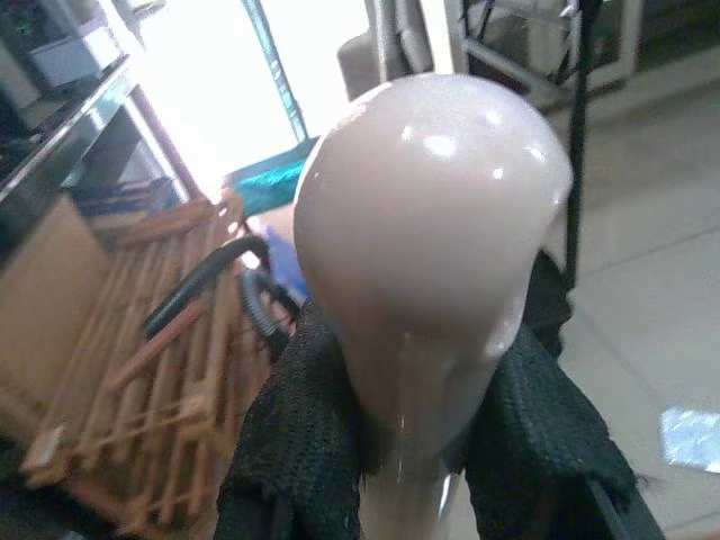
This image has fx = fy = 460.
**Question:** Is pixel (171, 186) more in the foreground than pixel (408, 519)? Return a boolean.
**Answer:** false

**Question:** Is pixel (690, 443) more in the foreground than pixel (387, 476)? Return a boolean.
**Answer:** false

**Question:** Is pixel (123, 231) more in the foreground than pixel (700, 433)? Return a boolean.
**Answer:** false

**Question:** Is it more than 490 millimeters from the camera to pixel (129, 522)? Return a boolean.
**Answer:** true

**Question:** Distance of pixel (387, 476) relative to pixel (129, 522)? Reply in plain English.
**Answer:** About 805 millimeters, straight-line.

